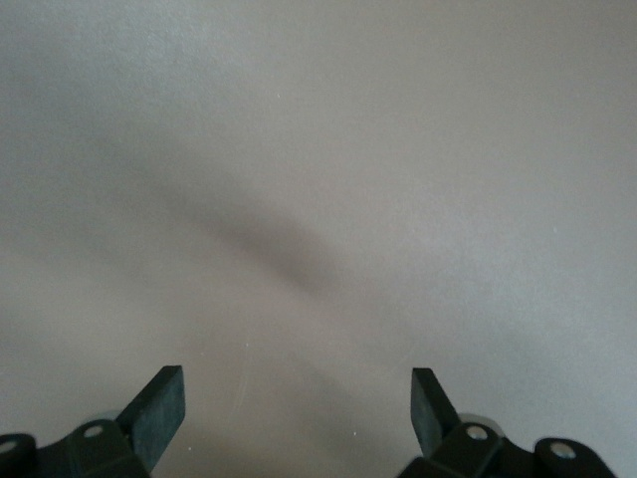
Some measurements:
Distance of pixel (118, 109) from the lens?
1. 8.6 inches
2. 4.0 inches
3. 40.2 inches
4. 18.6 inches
1
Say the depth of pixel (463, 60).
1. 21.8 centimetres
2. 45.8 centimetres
1
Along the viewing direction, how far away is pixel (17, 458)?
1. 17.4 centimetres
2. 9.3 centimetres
2
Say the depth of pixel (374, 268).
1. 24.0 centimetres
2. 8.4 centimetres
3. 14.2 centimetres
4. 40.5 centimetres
1
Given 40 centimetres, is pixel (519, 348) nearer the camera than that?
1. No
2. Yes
2
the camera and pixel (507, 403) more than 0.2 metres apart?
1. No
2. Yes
2
